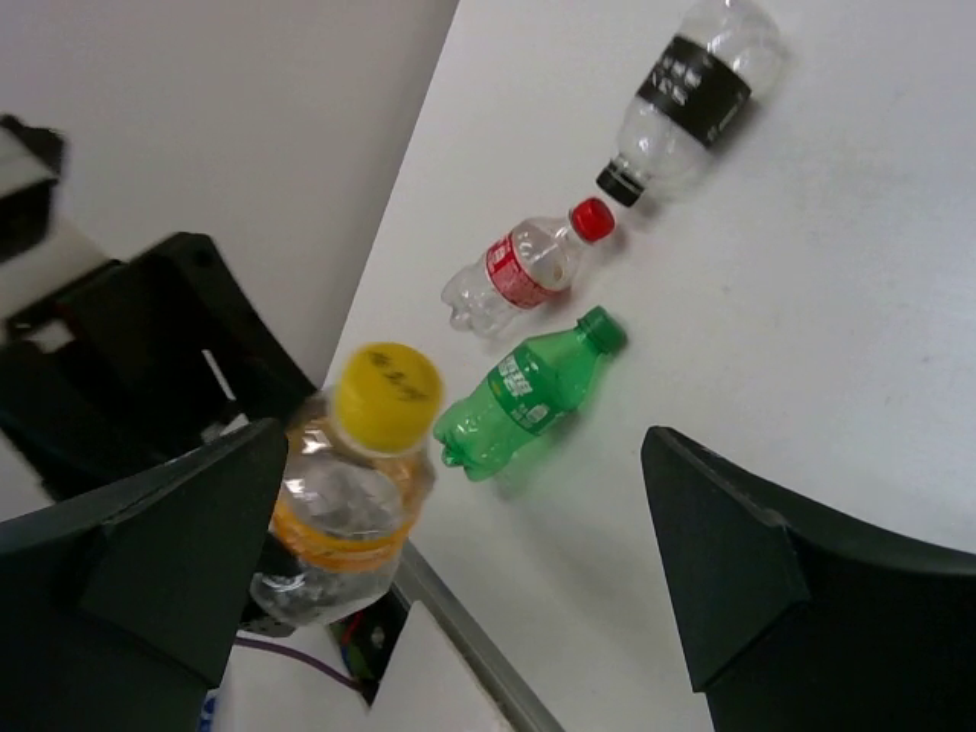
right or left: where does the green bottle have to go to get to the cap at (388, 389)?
left
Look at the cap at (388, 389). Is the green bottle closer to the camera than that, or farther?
farther
